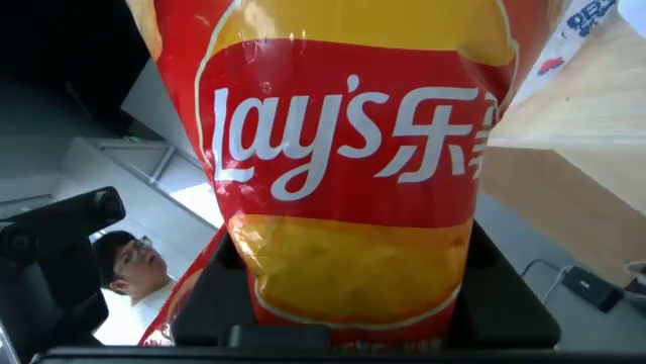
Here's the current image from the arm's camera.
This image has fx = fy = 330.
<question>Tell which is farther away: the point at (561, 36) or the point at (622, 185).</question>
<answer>Out of the point at (561, 36) and the point at (622, 185), the one further from the camera is the point at (561, 36).</answer>
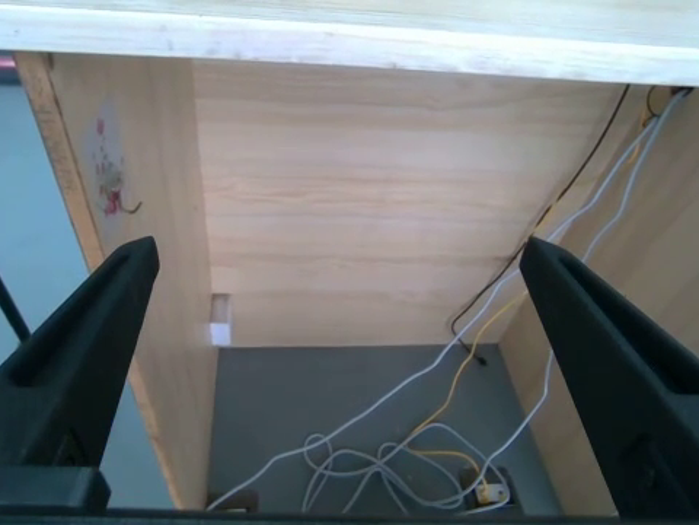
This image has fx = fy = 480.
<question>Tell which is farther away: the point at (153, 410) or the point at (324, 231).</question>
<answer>Out of the point at (153, 410) and the point at (324, 231), the one further from the camera is the point at (324, 231).</answer>
